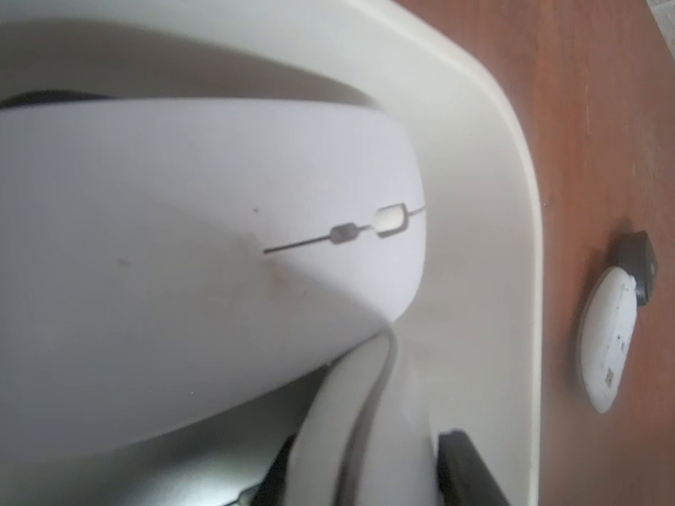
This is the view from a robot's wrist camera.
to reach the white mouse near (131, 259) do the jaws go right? no
